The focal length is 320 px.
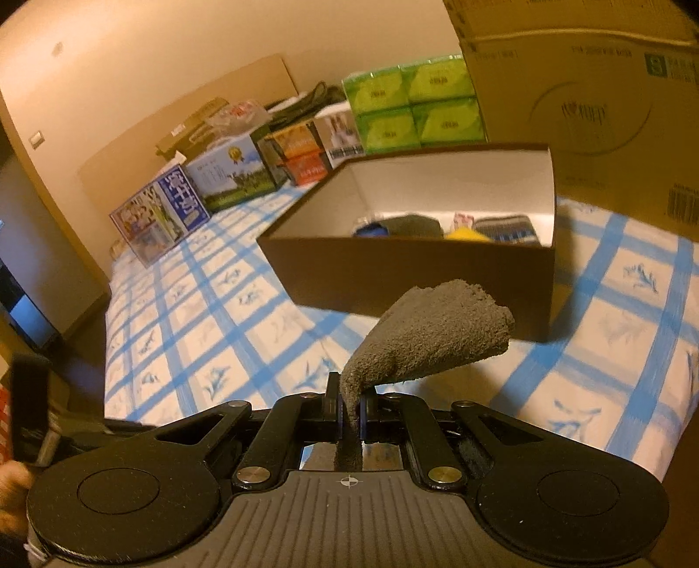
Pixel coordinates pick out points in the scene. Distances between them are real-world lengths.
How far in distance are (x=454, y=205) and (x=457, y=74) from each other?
0.797 feet

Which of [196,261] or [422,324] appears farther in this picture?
[196,261]

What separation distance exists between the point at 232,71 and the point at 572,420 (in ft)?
6.806

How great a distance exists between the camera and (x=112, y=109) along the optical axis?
46.46 inches

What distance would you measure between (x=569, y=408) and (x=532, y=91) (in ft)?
1.394

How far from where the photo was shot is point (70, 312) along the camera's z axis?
87.21 inches

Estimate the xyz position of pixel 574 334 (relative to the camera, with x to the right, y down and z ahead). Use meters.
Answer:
(0.230, 0.034, 0.274)

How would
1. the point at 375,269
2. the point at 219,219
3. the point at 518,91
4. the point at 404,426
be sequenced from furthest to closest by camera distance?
the point at 219,219 > the point at 518,91 > the point at 375,269 > the point at 404,426

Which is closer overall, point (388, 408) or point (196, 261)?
point (388, 408)

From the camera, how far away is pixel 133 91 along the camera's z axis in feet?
3.957

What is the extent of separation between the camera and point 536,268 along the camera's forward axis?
0.230 metres

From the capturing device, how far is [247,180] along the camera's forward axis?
0.924 m

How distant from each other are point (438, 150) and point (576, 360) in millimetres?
350

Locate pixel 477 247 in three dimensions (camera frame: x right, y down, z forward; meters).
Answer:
(0.105, -0.043, 0.248)

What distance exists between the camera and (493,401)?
26.4 centimetres

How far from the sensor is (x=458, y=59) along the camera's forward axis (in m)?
0.426

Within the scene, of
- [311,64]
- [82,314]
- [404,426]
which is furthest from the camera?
[82,314]

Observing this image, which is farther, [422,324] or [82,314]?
[82,314]

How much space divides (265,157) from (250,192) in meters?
0.125

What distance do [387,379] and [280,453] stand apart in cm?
5.8

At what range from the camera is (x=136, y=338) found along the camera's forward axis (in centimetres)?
59.5

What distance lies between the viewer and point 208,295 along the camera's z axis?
60.0cm

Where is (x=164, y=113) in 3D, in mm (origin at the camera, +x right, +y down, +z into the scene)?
(-978, -999, 1334)
